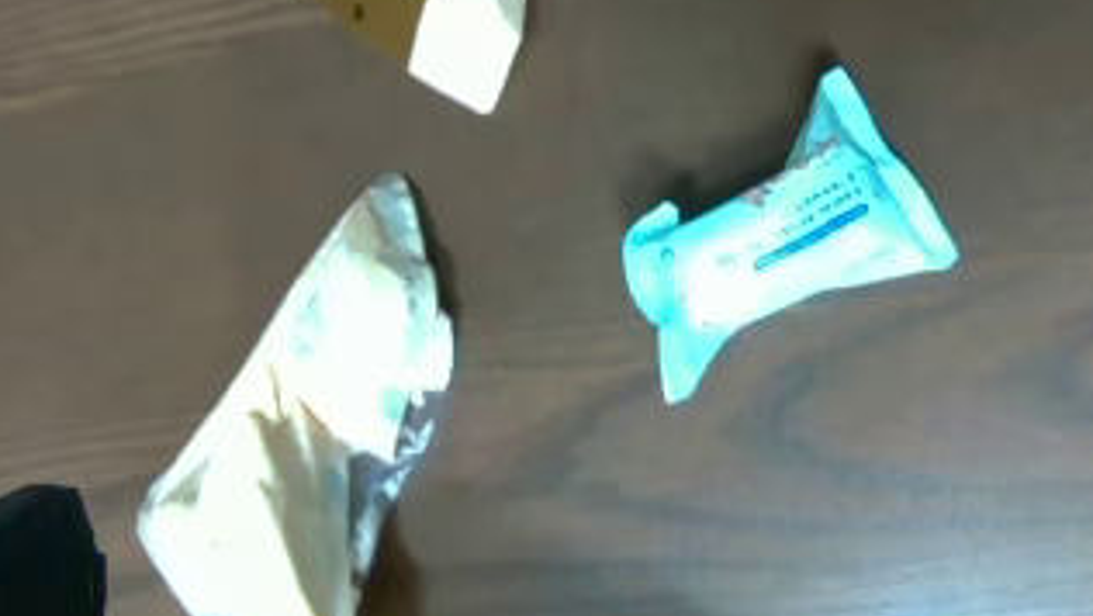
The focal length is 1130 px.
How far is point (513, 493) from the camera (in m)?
0.46
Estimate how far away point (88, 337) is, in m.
0.52
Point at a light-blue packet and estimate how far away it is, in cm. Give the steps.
Location: (838, 226)
Edges: (635, 296), (901, 163)
Apparent span = sqrt((901 - 635)^2 + (296 - 163)^2) = 297 px
Real span ≈ 11.5 cm
Distance from the camera = focal length * real span / apparent span = 1130 * 11.5 / 297 = 43.8 cm
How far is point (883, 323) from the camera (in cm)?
44.4
